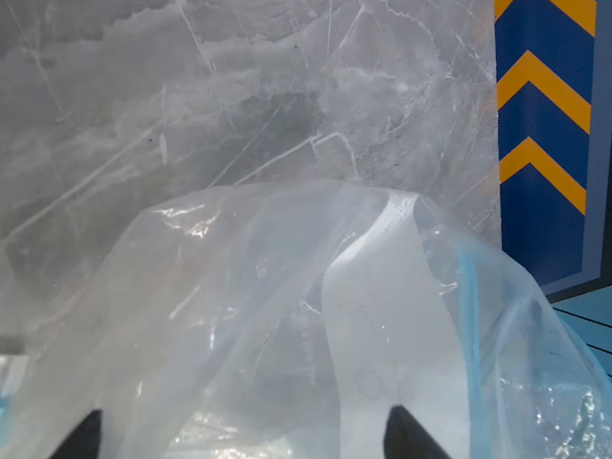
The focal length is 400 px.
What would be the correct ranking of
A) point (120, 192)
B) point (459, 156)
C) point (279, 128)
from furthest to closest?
point (459, 156)
point (279, 128)
point (120, 192)

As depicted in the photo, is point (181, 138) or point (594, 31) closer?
point (181, 138)

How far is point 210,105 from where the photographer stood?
0.547 ft

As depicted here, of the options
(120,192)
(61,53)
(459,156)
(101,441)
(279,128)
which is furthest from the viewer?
(459,156)

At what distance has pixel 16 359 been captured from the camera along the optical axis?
5.18 inches

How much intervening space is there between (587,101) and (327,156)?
0.30 meters

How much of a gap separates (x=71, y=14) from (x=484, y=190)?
36.0 cm

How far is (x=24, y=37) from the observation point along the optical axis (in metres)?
0.11

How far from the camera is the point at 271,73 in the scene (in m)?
0.19

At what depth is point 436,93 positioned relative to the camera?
0.30 m

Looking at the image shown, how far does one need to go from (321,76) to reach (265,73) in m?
0.04

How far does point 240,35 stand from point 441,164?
204 millimetres

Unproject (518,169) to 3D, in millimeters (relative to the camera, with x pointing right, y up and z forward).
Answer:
(225, 63, 468)

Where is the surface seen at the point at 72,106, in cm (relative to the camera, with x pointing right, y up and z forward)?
(-8.2, 4.0, 12.7)

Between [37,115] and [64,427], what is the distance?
111 millimetres

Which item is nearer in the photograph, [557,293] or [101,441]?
[101,441]

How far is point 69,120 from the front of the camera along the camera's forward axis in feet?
0.42

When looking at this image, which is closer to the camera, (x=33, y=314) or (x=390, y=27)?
(x=33, y=314)

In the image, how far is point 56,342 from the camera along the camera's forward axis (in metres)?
0.14

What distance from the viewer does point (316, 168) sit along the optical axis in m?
0.22

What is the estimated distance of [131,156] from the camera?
14.6 cm

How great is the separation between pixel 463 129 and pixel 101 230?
290 mm

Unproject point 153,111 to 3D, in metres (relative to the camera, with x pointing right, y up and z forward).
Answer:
(-0.061, 0.044, 0.149)
